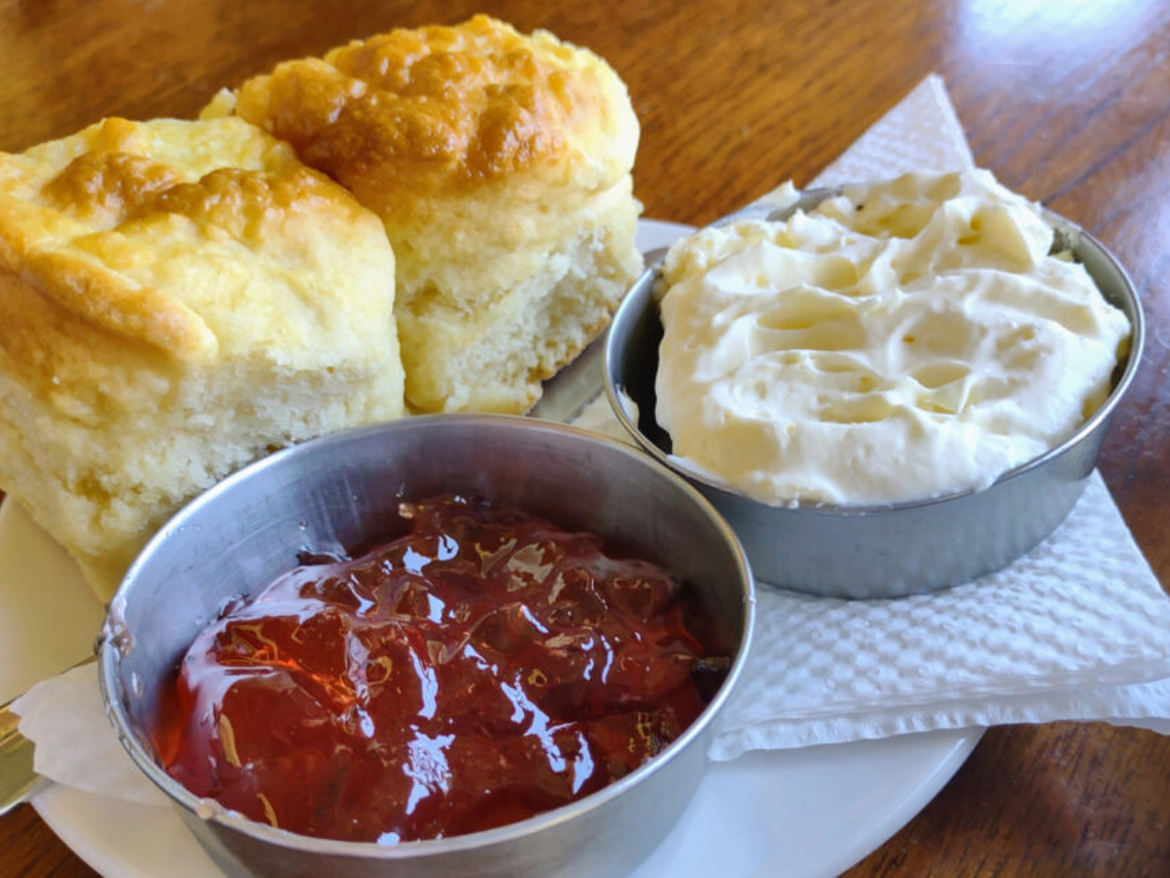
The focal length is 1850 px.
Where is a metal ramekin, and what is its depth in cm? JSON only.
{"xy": [882, 527], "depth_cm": 24.5}
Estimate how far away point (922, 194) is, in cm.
29.3
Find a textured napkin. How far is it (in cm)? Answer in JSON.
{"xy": [872, 647], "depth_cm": 24.8}
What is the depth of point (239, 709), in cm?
22.4
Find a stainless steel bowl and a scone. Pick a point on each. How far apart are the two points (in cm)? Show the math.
Stainless steel bowl: pixel (359, 512), depth ~ 26.2 cm
Scone: pixel (473, 190), depth ~ 26.9 cm
Offset across the image ~ 4.9 cm
Depth offset = 26.9 - 26.2 = 0.7 cm
Distance = sqrt(offset across the image**2 + depth offset**2) = sqrt(4.9**2 + 0.7**2) = 4.9 cm
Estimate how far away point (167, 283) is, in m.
0.243
